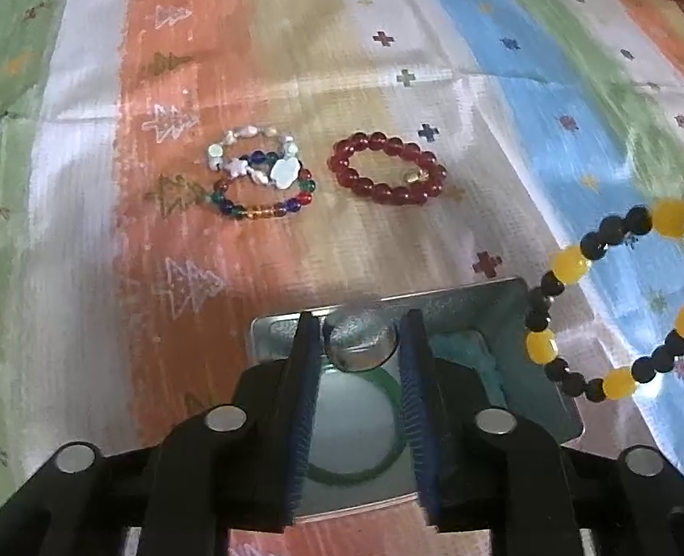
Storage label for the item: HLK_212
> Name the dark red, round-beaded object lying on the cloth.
a beaded bracelet
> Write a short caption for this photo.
Gripper above a tin and colorful bracelets
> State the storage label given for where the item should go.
HLK_212
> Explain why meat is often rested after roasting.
Resting lets the juices settle back through the meat so that fewer run out when it is cut.
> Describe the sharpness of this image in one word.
Soft
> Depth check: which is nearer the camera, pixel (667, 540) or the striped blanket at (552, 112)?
I'd say pixel (667, 540).
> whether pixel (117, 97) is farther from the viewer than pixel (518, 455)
Yep.
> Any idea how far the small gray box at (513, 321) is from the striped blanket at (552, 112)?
The distance is about 0.244 metres.
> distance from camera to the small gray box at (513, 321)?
0.250 metres or so.
